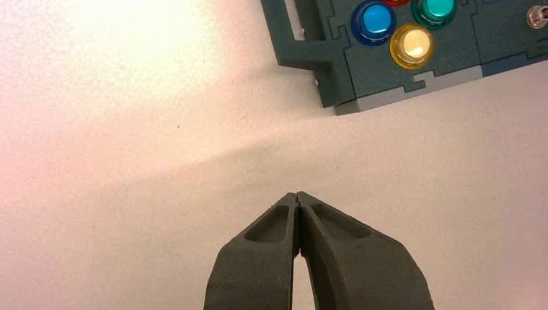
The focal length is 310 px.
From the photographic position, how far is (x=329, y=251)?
0.277 feet

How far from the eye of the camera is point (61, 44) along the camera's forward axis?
296 mm

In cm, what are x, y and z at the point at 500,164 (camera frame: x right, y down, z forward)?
(23.9, 1.0, 32.5)

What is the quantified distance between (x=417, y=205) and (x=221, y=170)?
207 mm

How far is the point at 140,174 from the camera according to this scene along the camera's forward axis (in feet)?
1.017

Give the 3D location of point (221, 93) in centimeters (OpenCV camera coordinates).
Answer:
(-5.2, -6.1, 30.7)

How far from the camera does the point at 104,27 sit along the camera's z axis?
0.297 metres

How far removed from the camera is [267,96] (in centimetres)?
30.9

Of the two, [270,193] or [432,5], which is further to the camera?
[270,193]

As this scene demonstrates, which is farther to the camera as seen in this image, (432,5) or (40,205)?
(40,205)

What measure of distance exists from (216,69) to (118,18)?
10.4 cm

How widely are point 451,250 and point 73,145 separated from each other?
0.402m

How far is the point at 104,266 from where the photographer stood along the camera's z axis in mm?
316

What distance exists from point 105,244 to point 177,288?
0.085 meters

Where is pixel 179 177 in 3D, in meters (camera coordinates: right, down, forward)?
(-0.094, 0.023, 0.312)

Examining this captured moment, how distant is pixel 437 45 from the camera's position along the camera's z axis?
8.90 inches

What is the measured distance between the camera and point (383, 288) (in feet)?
0.229

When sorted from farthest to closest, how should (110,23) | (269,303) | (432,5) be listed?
(110,23) > (432,5) > (269,303)

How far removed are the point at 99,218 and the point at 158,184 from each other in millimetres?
69

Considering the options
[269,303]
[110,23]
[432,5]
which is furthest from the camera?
[110,23]

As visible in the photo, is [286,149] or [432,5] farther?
[286,149]

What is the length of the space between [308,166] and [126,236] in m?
0.196

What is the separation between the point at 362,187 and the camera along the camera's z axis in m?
0.320
